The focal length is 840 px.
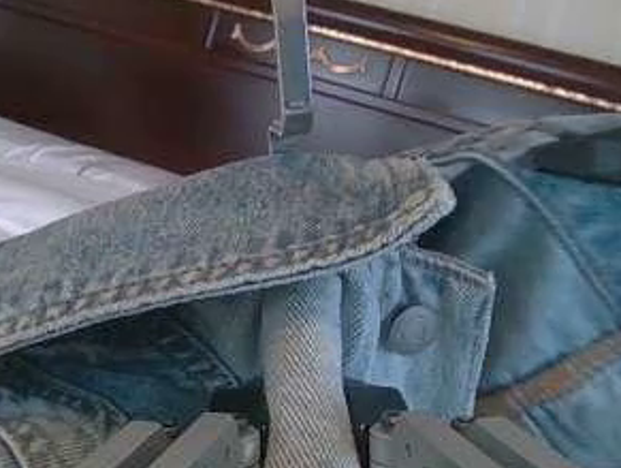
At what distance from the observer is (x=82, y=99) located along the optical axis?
2152 millimetres

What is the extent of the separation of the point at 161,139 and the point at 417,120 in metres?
0.64

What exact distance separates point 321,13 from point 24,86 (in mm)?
823

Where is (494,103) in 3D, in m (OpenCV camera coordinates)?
(0.410, -0.294, 1.917)

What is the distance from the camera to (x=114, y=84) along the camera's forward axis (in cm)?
213.0

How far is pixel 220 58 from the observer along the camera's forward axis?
206.1cm

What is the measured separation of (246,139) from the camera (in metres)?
2.06

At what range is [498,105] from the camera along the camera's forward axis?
6.280 feet

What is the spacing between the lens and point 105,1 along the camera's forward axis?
2.12m

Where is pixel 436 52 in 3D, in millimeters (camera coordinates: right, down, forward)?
(285, -415, 1936)

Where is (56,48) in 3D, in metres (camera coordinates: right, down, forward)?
(-0.668, -0.489, 2.163)

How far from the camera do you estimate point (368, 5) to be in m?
1.96

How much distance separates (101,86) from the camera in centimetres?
213.8

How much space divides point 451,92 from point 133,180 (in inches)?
29.45

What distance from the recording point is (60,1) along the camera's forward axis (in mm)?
2153
